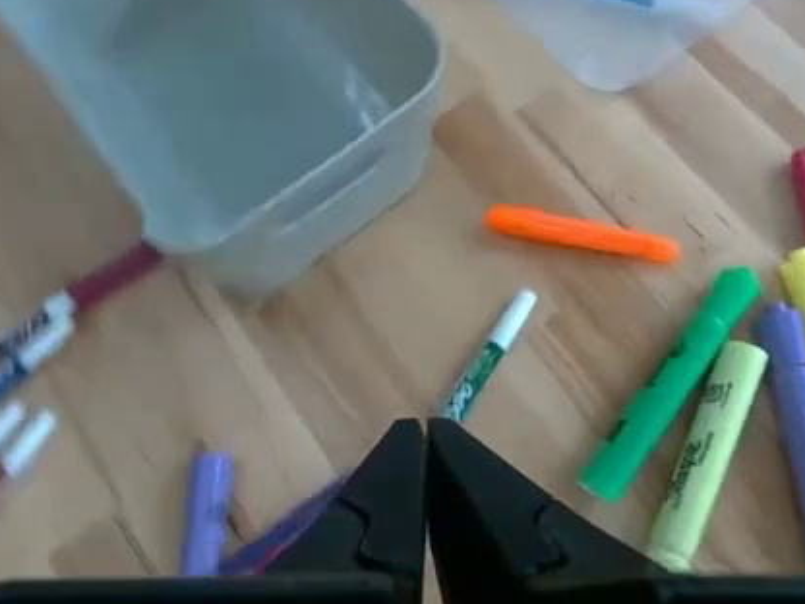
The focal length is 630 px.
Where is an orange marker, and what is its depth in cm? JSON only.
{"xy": [523, 221], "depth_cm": 29.7}
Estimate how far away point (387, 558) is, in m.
0.061
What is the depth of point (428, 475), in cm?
8.5
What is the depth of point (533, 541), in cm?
6.4
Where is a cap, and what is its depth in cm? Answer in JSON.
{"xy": [780, 324], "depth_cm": 26.5}
